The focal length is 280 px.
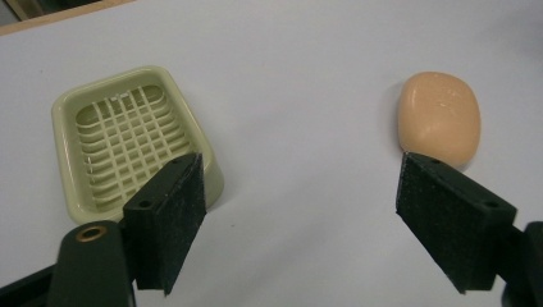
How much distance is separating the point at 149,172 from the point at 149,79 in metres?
0.082

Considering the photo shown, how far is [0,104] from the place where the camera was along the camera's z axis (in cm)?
24.0

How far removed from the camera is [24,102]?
0.789 ft

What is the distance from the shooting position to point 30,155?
0.208 m

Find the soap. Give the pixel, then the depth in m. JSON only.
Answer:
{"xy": [439, 117], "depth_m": 0.196}

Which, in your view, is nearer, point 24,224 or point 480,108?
point 24,224

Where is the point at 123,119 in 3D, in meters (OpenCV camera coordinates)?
(-0.113, -0.026, 0.211)

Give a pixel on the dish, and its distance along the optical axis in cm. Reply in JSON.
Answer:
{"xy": [128, 137], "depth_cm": 20.2}

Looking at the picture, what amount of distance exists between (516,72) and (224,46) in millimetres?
283

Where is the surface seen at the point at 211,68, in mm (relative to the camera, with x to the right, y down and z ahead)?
(-57, -82, 266)

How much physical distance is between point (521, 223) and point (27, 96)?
1.292 feet

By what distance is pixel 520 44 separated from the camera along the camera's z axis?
286mm

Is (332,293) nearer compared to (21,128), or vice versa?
(332,293)

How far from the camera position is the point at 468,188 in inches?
2.88

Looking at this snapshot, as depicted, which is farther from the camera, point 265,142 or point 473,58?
point 473,58

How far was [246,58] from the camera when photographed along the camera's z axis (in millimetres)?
275

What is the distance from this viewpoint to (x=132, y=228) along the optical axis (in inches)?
2.61

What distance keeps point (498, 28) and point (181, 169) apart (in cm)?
38.0

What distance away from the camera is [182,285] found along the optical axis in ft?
0.509
